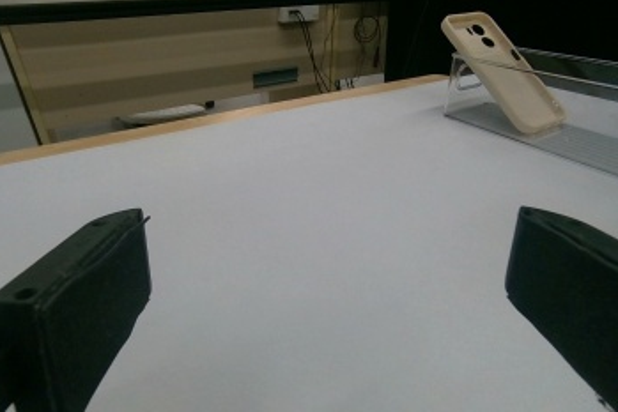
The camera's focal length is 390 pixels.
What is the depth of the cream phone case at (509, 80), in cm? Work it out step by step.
Real size ~ 17.2 cm
Endpoints: (458, 14), (547, 128)
Size in the image = sqrt((547 - 458)**2 + (128 - 14)**2) = 145 px
Distance from the camera = focal length * real size / size in the image = 390 * 17.2 / 145 = 46.3 cm
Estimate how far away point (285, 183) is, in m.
0.332
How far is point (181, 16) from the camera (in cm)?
132.9
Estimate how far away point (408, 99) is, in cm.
53.2
